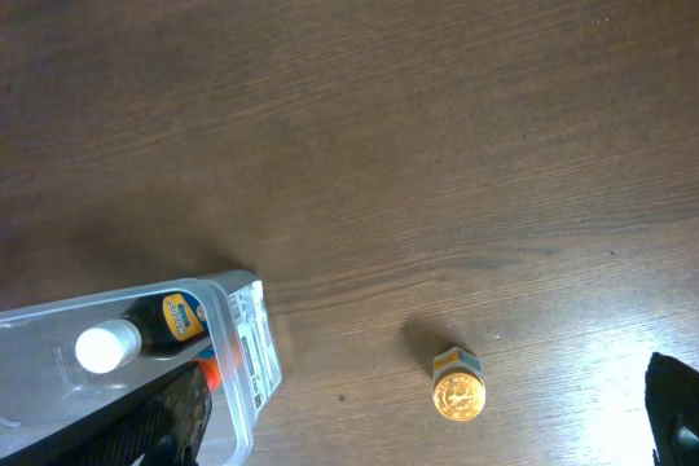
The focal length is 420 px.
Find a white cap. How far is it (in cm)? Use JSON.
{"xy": [108, 344], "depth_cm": 25.6}
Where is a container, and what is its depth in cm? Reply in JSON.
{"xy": [53, 392], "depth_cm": 39.0}
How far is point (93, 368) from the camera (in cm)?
25.8
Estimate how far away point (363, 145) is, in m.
0.351
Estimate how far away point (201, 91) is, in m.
0.355
